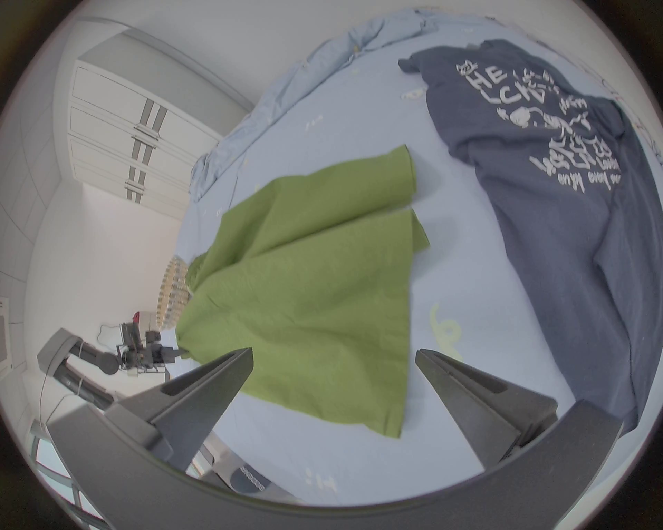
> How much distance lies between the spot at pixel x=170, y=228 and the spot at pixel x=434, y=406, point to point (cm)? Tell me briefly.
Going straight from the spot at pixel x=170, y=228 to the spot at pixel x=434, y=406 covers 286.1 centimetres.
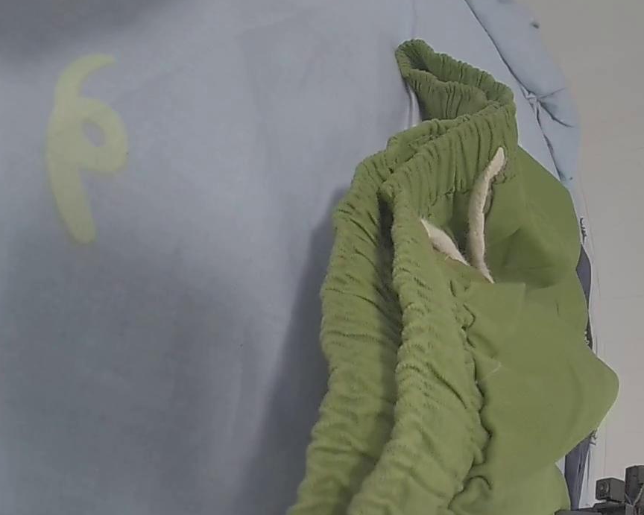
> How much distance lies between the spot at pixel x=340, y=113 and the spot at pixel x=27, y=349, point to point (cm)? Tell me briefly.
Going straight from the spot at pixel x=340, y=113 to the spot at pixel x=27, y=349 covers 15.3 centimetres.
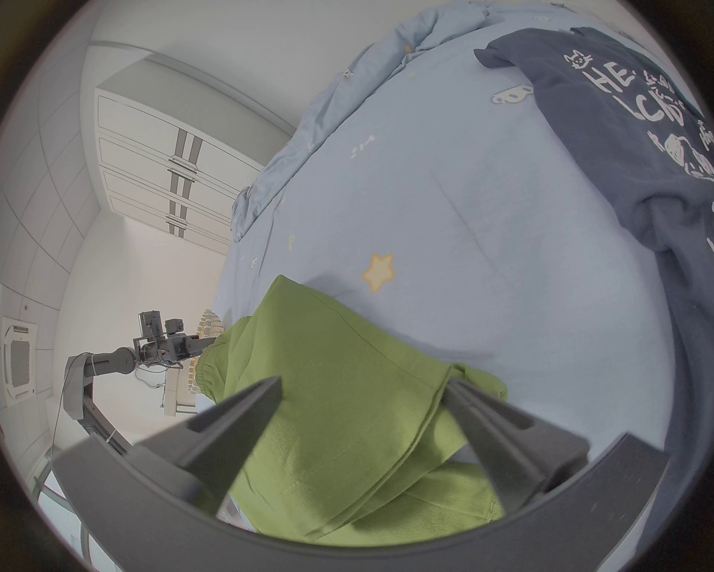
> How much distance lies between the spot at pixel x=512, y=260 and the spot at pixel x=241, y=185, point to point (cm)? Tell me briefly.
Going straight from the spot at pixel x=512, y=260 to the spot at pixel x=241, y=185 covers 157.7 centimetres.
